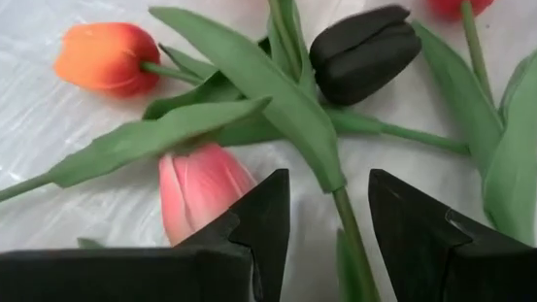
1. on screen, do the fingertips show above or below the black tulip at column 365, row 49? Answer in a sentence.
In the photo, the fingertips are below the black tulip at column 365, row 49.
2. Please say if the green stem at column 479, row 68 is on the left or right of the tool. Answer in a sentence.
Measured against the claw, the green stem at column 479, row 68 lies right.
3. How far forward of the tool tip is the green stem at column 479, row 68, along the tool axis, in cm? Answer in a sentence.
The gripper's remaining advance to be level with the green stem at column 479, row 68 is 3.9 centimeters.
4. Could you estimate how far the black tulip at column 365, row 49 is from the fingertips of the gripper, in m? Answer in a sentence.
The gap from the gripper tips to the black tulip at column 365, row 49 is around 0.054 meters.
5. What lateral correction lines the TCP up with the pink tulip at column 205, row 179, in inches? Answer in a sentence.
The horizontal offset in the image from the tool tip to the pink tulip at column 205, row 179 is 1.6 inches left.
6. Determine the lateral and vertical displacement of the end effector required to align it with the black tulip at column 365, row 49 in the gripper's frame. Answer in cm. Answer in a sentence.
To line the gripper up with the black tulip at column 365, row 49 in its own frame, it should move 1.5 centimeters right and 4.3 centimeters up.
